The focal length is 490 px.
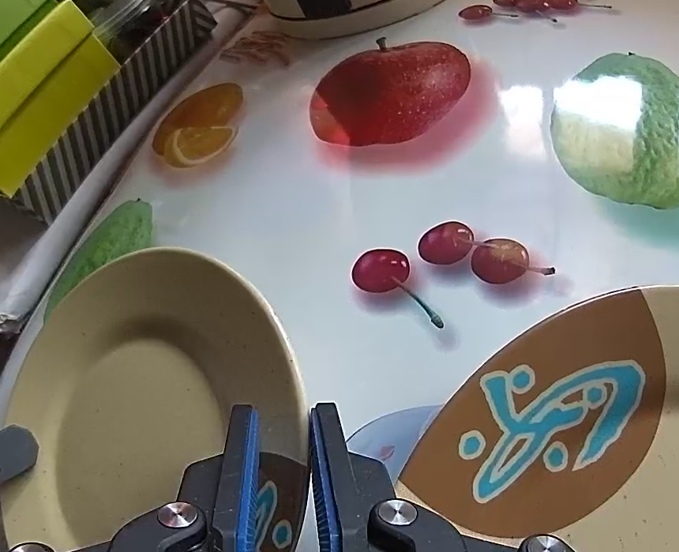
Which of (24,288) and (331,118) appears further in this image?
(24,288)

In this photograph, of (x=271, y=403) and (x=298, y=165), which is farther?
(x=298, y=165)

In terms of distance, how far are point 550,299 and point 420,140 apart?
91 mm

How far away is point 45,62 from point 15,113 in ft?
0.147

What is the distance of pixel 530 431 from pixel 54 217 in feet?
1.056

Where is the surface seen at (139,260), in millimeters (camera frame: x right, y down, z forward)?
(-72, -6, 166)

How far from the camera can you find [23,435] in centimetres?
15.6

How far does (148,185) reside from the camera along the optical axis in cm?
26.0

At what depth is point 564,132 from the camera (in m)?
0.174

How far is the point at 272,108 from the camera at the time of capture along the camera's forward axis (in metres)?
0.253

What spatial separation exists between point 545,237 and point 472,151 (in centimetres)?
5.0

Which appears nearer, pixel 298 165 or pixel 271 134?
pixel 298 165

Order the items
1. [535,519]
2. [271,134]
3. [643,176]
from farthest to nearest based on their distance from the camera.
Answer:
[271,134], [643,176], [535,519]

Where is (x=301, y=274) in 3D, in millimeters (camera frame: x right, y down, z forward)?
(-14, -1, 185)

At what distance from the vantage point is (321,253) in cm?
18.7

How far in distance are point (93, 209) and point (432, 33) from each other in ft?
0.840

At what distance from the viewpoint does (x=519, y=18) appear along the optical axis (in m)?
0.222

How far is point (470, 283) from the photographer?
0.515 feet

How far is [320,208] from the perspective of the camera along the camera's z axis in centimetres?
19.9

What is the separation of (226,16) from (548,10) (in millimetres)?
285

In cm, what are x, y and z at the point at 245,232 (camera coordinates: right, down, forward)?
(-4.0, -1.9, 20.8)

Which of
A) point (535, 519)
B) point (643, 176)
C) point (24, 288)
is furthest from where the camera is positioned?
point (24, 288)

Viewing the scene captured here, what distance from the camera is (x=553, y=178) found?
0.165m
